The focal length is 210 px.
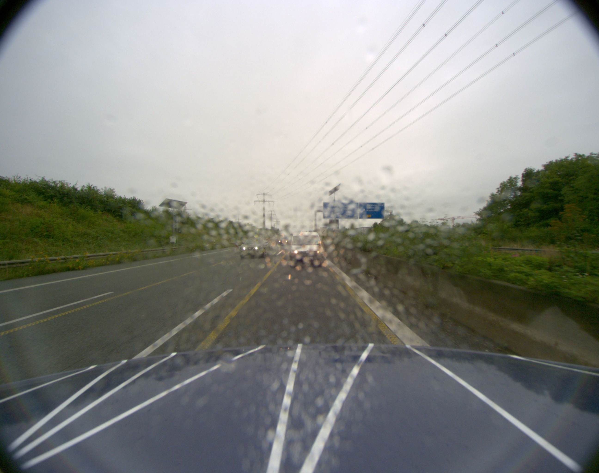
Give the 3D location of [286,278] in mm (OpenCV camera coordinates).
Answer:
(-587, 1585, 8471)

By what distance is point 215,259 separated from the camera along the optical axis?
1661 cm

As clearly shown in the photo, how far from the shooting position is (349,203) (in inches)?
2163

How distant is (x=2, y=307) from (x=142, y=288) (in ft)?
9.70

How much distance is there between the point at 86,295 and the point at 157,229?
22.0 meters

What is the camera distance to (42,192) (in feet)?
61.5

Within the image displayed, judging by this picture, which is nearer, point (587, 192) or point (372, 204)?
point (587, 192)

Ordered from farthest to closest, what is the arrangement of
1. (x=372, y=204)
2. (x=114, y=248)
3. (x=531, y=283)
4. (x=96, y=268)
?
(x=372, y=204) > (x=114, y=248) > (x=96, y=268) > (x=531, y=283)

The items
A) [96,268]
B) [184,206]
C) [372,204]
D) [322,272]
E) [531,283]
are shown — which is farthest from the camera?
[372,204]

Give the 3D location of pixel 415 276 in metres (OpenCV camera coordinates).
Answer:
(2.72, 0.88, 4.98)

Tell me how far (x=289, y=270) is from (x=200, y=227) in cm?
4285

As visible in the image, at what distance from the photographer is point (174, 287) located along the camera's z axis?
24.0ft

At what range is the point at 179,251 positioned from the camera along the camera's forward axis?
2206 centimetres

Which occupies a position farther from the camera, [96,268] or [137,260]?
[137,260]

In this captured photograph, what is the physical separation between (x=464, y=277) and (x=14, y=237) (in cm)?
2312

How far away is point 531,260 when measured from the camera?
3.70m

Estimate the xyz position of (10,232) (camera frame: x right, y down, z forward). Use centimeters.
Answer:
(-1815, -37, 1313)

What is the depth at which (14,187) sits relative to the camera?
17.9m

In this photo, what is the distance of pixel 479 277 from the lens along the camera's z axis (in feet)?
11.9

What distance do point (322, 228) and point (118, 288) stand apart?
34638 mm

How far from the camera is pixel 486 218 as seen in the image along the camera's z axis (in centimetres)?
3861

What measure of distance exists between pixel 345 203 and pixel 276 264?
4571 cm

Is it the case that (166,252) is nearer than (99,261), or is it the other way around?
(99,261)
